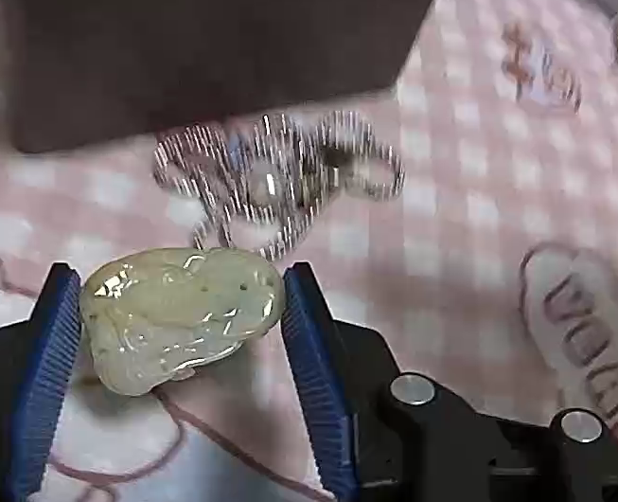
Prompt: Can you tell how far the surface at x=524, y=49 is from the camera, in cm? A rough figure will do. Digits only.
Response: 27

Prompt: the jade pendant at x=183, y=328 further than 6 centimetres from cam
Response: Yep.

Prompt: Along the viewing direction, how far away is the surface at x=311, y=154, in cm? A rough figure will do. Digits only.
Response: 19

Prompt: I'd like the distance from the camera to the surface at x=199, y=393. (Unit: cm) A rough figure will do. Digits only.
Response: 14

Prompt: Of the two, the surface at x=236, y=483 and the surface at x=197, y=203, which one is farther back?
Response: surface at x=197, y=203

Prompt: How far back from the lens is the surface at x=312, y=331, in cm? A rough figure will do. Digits only.
Response: 10

Prompt: depth from camera for the surface at x=43, y=131
(Unit: cm) A rough figure will do. Digits only.
Response: 15

